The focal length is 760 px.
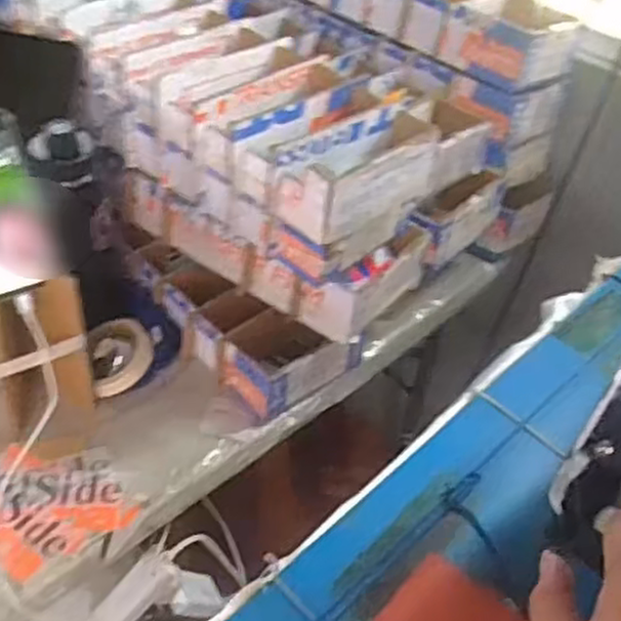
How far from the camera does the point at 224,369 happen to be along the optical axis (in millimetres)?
890

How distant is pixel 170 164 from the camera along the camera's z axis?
88.5cm

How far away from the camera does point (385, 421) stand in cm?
171.4

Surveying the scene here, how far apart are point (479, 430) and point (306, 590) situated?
0.696 ft

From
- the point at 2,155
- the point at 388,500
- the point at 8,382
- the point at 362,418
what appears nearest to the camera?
the point at 388,500

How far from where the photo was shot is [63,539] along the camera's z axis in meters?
0.74

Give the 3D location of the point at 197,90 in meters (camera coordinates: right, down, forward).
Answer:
(-0.120, -0.234, 0.810)

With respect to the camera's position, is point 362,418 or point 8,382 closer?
point 8,382

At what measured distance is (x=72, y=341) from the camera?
76.7cm

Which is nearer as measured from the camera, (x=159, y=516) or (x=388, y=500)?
(x=388, y=500)

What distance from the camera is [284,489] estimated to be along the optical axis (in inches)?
66.60

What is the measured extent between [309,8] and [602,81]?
0.44 metres

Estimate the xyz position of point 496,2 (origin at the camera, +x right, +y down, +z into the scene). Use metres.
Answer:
(0.260, -0.431, 1.068)

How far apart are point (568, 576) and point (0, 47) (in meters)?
0.86

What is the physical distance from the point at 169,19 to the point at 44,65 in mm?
164

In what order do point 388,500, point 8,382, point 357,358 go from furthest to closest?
1. point 357,358
2. point 8,382
3. point 388,500

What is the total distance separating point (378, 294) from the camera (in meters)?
0.85

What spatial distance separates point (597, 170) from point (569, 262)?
140 mm

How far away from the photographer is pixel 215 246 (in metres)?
0.90

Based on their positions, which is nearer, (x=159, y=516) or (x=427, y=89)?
(x=159, y=516)

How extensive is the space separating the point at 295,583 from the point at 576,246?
741mm

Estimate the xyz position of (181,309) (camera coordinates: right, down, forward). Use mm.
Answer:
(-154, 0, 908)

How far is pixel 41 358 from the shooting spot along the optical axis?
2.470 feet
